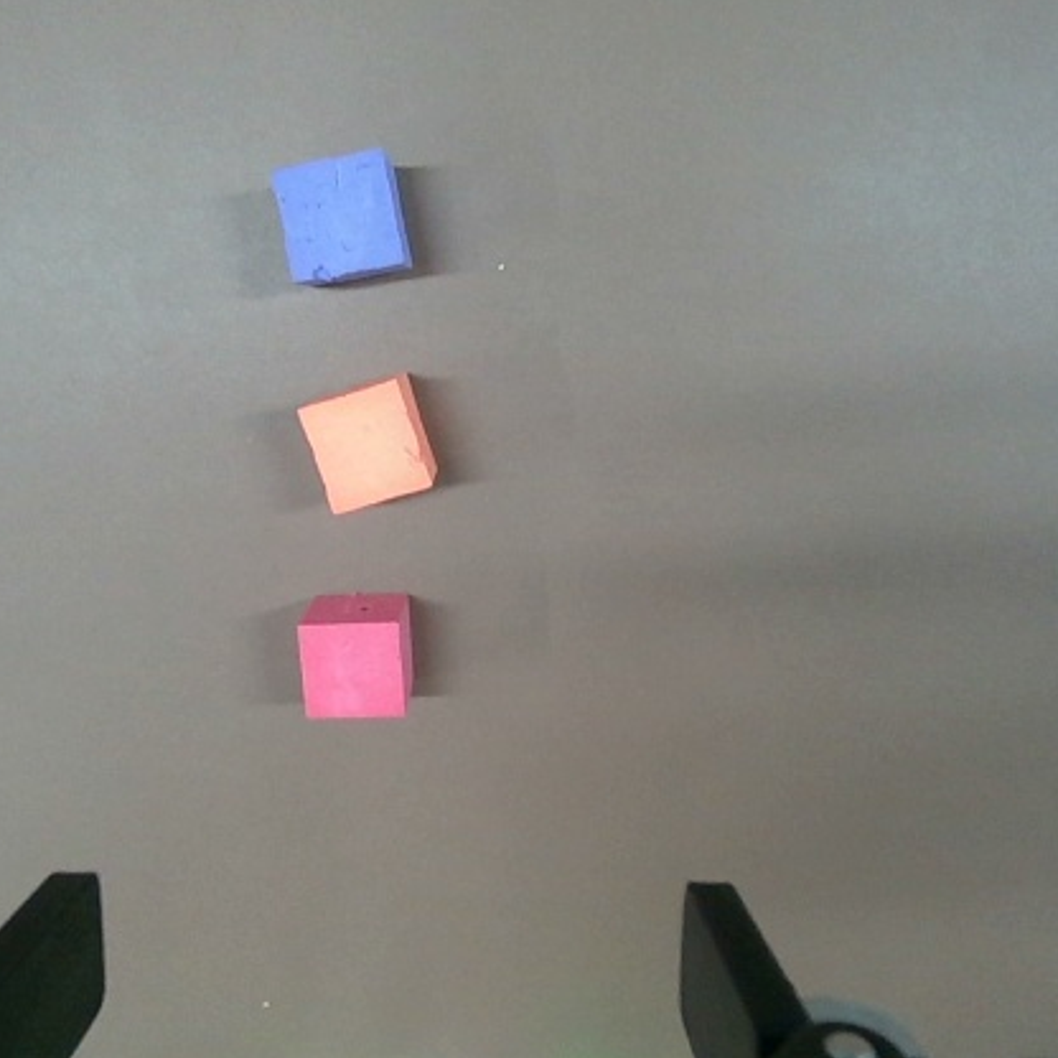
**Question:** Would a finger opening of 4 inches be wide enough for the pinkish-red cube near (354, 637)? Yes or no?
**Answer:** Yes

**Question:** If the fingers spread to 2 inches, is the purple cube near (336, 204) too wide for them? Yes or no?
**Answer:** Yes

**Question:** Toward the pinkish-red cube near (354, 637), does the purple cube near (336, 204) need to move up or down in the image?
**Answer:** Down

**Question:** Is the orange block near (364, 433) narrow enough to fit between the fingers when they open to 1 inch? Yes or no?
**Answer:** No

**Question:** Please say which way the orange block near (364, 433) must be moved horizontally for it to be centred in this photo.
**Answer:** Right

